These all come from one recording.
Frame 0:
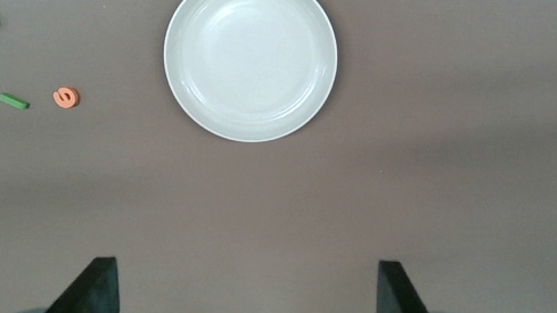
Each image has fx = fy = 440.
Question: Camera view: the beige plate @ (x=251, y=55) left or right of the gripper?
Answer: left

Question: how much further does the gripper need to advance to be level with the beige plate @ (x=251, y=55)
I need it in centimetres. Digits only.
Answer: 36.9

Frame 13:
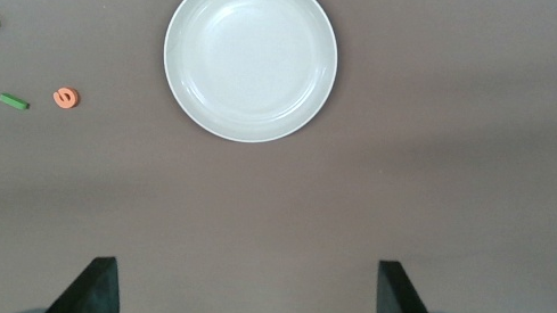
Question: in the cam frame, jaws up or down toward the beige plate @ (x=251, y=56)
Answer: up

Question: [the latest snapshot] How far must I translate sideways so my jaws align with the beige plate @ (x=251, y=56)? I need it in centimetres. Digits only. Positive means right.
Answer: -2.1

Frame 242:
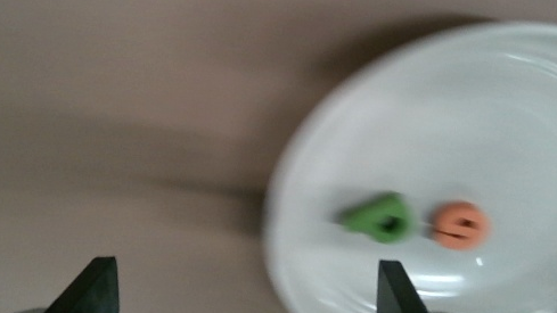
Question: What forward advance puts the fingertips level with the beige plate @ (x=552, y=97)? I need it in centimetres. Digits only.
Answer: 3.8

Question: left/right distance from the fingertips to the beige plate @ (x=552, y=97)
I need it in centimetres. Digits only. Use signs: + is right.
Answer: 13.3

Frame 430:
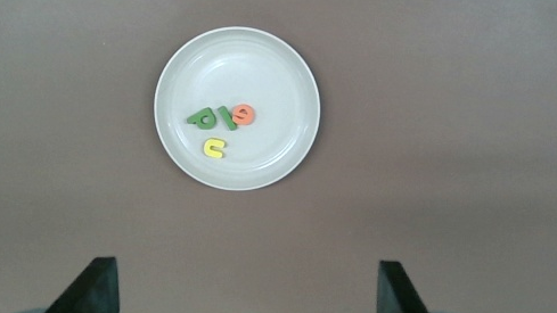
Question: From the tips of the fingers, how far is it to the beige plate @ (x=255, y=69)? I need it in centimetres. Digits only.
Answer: 39.2

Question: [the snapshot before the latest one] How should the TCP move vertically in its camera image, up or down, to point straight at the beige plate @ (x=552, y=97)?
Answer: up

